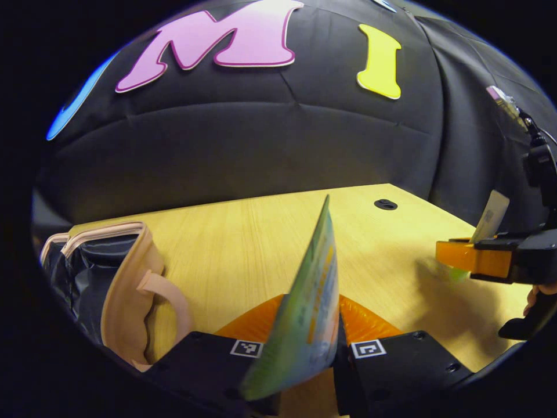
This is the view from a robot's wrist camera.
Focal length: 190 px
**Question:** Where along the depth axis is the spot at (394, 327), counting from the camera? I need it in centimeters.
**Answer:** 6.7

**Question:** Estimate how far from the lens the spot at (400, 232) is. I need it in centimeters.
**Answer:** 26.9

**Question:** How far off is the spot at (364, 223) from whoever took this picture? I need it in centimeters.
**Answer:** 30.8

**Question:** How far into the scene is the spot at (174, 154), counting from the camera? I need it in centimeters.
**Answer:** 32.5

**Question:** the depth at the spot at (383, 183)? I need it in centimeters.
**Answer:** 48.3

